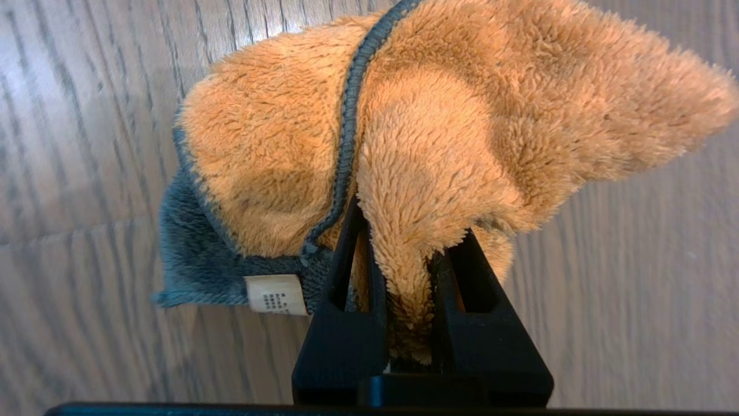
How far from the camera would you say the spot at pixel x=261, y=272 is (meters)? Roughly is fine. 0.14 m
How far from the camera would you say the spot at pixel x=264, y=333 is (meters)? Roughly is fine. 0.16 m
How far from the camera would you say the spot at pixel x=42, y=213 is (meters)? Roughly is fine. 0.13 m
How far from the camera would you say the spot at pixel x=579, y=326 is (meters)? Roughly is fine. 0.20 m
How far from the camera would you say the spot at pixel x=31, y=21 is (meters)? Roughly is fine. 0.13 m
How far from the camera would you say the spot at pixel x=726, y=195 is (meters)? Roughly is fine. 0.22 m
